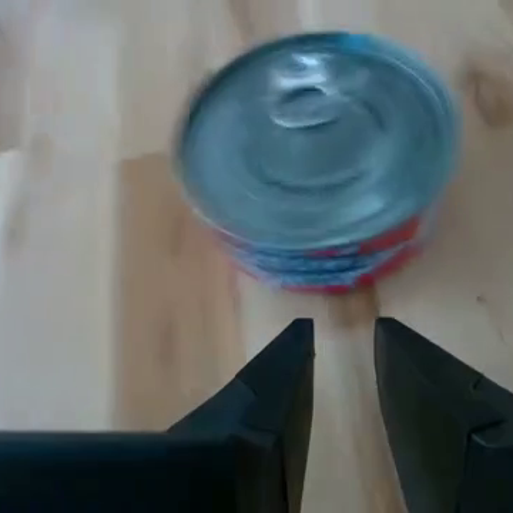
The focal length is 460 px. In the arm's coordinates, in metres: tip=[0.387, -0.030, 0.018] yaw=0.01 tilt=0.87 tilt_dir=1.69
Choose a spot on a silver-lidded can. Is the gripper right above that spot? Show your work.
Silver-lidded can: pixel (318, 143)
Going straight down, the gripper lands at: (354, 376)
Error right in the image: about -0.007 m
Error up in the image: about 0.074 m
Image right, in the arm's axes = (cos(yaw), sin(yaw)) = (cos(0.01), sin(0.01)) = (1.000, 0.010)
Image up, in the arm's axes = (-sin(yaw), cos(yaw)) = (-0.010, 1.000)
Move = error right * image right + error up * image up = -0.007 * (1.000, 0.010) + 0.074 * (-0.010, 1.000) = (-0.008, 0.074) m
Goal = tip + move = (0.387, -0.030) + (-0.008, 0.074) = (0.379, 0.044) m
Distance to move = sqrt((-0.008)^2 + 0.074^2) = 0.074 m
Lined up (within 0.02 m)? 0.074 >= 0.02, so no
